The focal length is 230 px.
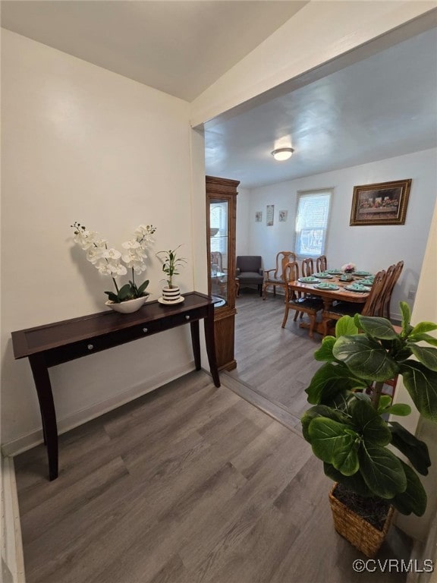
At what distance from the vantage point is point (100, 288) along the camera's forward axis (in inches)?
63.6

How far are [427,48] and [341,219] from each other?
293 centimetres

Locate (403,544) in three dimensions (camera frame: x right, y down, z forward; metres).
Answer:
(0.85, 1.15, 1.03)

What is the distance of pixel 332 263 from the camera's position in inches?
169

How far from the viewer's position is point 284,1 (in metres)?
1.05

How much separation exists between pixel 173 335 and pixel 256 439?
1.05 meters

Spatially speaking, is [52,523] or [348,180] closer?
[52,523]

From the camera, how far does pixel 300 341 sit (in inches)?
117

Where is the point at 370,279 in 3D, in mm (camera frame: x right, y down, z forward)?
(2139, -165, 3182)

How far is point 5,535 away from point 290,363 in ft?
7.51

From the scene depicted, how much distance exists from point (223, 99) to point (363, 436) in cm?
198

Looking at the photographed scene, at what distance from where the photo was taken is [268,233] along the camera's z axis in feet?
17.2

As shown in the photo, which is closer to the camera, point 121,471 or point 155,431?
point 121,471

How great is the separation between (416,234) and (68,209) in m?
4.31

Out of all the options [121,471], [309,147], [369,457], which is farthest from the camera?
[309,147]

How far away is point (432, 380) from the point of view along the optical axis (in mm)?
697

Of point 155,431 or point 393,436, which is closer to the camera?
point 393,436

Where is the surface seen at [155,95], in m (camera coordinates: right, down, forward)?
(-0.45, -1.41, 1.63)

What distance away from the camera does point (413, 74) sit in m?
1.52

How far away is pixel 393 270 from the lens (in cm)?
278

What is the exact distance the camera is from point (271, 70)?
124 centimetres

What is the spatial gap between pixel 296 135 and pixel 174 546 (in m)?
3.36

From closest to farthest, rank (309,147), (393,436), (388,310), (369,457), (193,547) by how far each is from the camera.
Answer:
(369,457)
(393,436)
(193,547)
(309,147)
(388,310)
